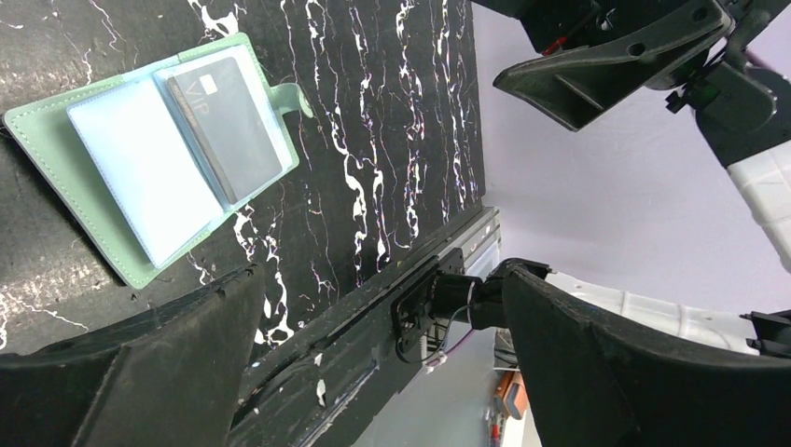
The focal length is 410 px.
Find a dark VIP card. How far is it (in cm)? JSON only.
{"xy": [210, 92], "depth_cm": 25.4}
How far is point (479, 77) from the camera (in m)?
0.69
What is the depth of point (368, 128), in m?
0.42
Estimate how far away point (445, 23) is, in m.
0.56
